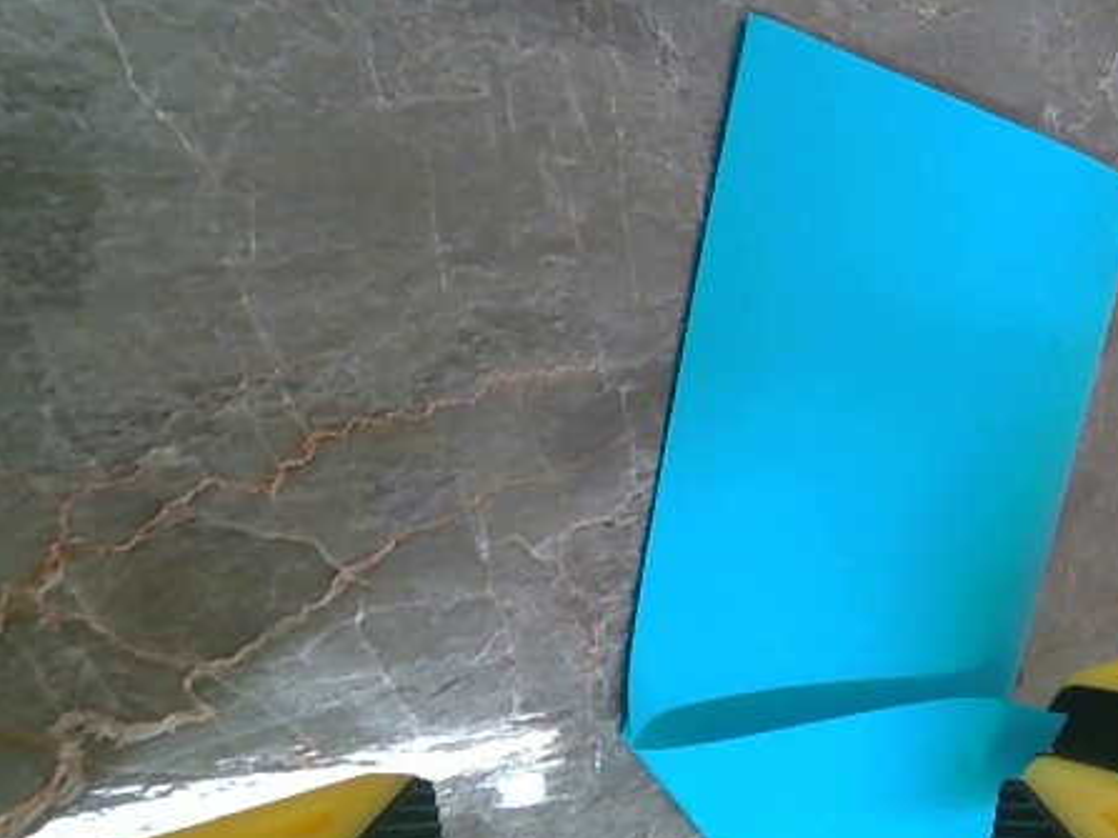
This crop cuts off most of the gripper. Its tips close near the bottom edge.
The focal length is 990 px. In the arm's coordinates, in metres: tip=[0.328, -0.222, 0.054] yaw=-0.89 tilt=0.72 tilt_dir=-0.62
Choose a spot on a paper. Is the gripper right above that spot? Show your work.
Paper: pixel (911, 258)
Where the gripper would land: (501, 661)
Error right in the picture ≈ 0.074 m
Error up in the picture ≈ 0.045 m
Picture right, in the arm's axes = (cos(yaw), sin(yaw)) = (cos(-0.89), sin(-0.89)) = (0.629, -0.777)
Picture up, in the arm's axes = (-sin(yaw), cos(yaw)) = (0.777, 0.629)
Move = error right × picture right + error up × picture up = 0.074 × (0.629, -0.777) + 0.045 × (0.777, 0.629) = (0.082, -0.029) m
Goal = tip + move = (0.328, -0.222) + (0.082, -0.029) = (0.410, -0.251) m
Distance to move = √(0.082² + (-0.029)²) = 0.087 m
Lined up (within 0.02 m)? 0.087 ≥ 0.02, so no
